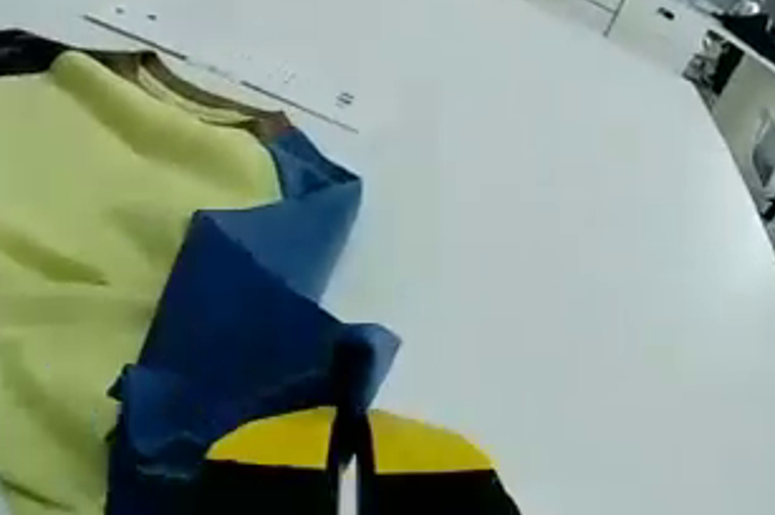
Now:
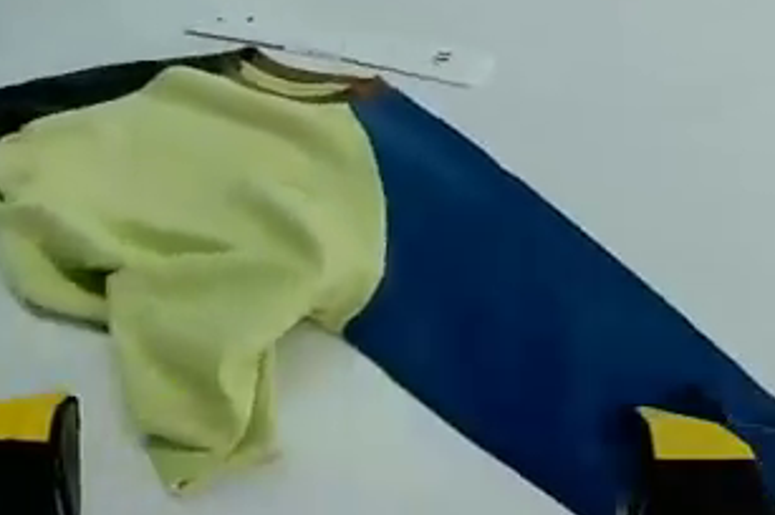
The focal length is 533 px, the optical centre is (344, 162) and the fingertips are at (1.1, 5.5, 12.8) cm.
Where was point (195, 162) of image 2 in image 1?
[84, 175]
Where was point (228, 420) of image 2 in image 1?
[93, 479]
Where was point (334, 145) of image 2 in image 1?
[235, 180]
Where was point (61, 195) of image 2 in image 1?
out of view
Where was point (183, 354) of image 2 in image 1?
[49, 396]
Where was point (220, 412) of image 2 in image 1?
[85, 470]
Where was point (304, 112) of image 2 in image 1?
[207, 137]
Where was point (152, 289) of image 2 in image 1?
[23, 316]
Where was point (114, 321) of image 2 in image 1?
out of view
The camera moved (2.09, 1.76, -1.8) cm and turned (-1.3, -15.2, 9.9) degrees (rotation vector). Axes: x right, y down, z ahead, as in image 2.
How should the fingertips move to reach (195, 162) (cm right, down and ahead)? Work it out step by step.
In image 1: (84, 175)
Lens distortion: too large to triangulate
Depth: about 34.2 cm
Right of the camera: about -9.8 cm
Down from the camera: about 0.0 cm
Offset = (right, down, depth) - fingertips = (-9.8, 0.0, 34.2) - (1.1, 5.5, 12.8) = (-10.9, -5.5, 21.4) cm
Would closing now pinch that exact spot? no
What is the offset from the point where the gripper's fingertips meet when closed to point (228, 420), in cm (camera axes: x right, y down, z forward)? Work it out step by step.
In image 1: (93, 479)
Lens distortion: too large to triangulate
Depth: about 19.0 cm
Right of the camera: about -4.6 cm
Down from the camera: about 10.2 cm
Offset = (right, down, depth) - fingertips = (-4.6, 10.2, 19.0) - (1.1, 5.5, 12.8) = (-5.7, 4.7, 6.2) cm
Would closing now pinch that exact spot? no
